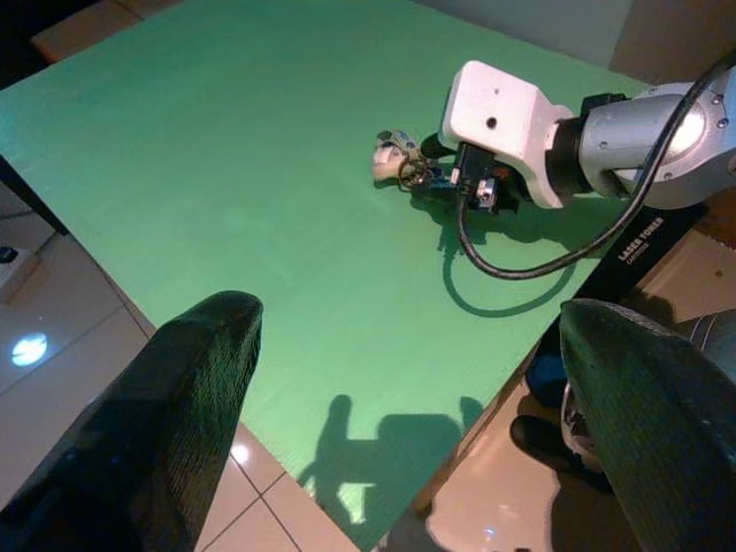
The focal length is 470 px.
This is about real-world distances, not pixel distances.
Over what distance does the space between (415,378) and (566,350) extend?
0.207 meters

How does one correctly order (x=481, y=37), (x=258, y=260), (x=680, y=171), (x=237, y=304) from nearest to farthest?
(x=237, y=304) < (x=680, y=171) < (x=258, y=260) < (x=481, y=37)

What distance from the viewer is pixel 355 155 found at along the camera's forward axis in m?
0.421

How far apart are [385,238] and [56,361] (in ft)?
2.828

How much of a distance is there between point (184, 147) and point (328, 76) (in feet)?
0.549

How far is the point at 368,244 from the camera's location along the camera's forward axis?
0.365 m

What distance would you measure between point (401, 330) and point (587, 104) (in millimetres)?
182

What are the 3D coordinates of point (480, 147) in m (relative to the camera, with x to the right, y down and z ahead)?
(0.061, -0.075, 0.265)

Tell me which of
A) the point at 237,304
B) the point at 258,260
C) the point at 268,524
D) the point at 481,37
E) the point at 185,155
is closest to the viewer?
the point at 237,304

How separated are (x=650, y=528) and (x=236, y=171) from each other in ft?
1.345

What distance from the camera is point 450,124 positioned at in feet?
0.851

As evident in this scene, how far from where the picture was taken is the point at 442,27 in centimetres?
53.0

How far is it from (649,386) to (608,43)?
49.3 centimetres

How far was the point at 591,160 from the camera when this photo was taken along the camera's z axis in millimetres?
261

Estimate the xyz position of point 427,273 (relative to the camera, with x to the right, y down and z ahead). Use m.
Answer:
(0.040, -0.005, 0.347)

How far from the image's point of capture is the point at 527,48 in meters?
0.496

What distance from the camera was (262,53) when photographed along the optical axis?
0.524 meters

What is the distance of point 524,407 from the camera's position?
82.5 cm

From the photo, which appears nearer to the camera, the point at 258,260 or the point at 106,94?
the point at 258,260

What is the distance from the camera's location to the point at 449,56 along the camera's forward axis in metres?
0.497

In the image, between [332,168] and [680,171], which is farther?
[332,168]

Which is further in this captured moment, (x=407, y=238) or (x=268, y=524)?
(x=268, y=524)

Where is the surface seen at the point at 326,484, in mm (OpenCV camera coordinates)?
(-28, 120, 272)
